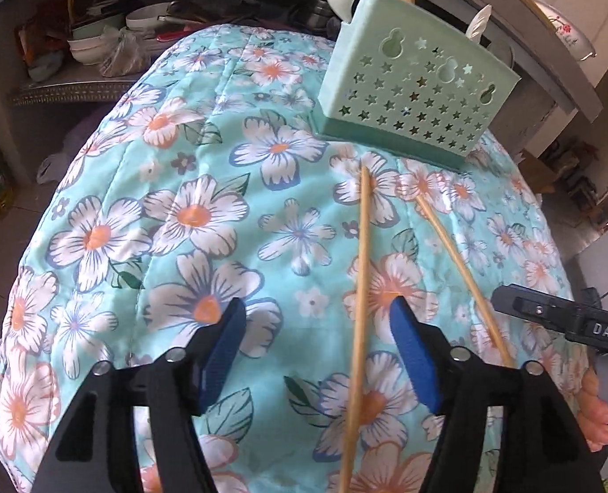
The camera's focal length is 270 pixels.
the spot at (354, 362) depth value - 0.135 m.
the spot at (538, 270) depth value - 0.224 m.
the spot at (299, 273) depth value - 0.154 m.
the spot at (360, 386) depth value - 0.128 m.
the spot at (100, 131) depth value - 0.169 m.
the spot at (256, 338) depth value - 0.128 m.
